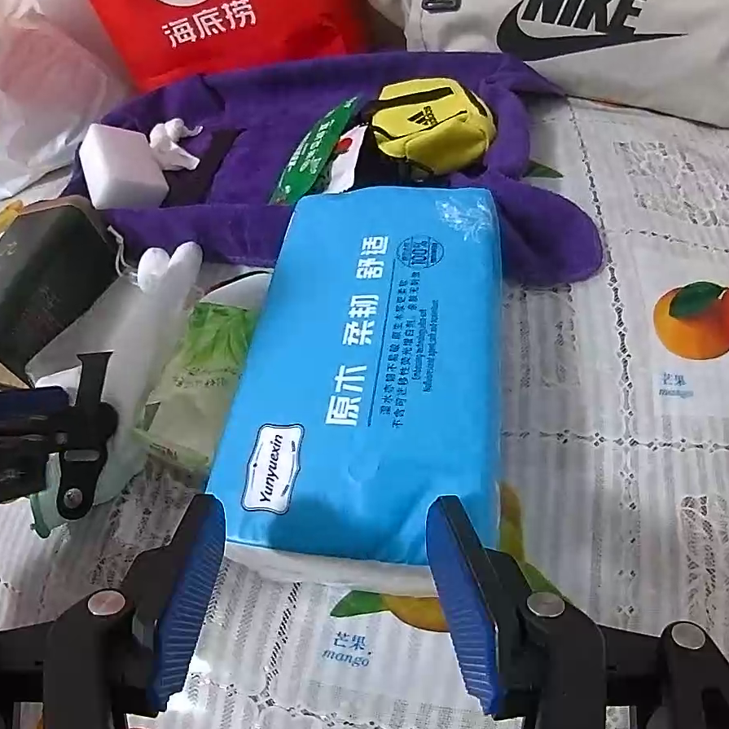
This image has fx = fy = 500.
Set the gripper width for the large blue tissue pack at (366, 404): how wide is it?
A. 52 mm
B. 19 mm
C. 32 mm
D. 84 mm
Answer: D. 84 mm
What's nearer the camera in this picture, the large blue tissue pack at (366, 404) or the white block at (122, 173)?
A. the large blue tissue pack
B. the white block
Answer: A. the large blue tissue pack
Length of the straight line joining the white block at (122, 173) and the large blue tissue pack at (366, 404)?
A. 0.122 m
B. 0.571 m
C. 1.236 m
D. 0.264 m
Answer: D. 0.264 m
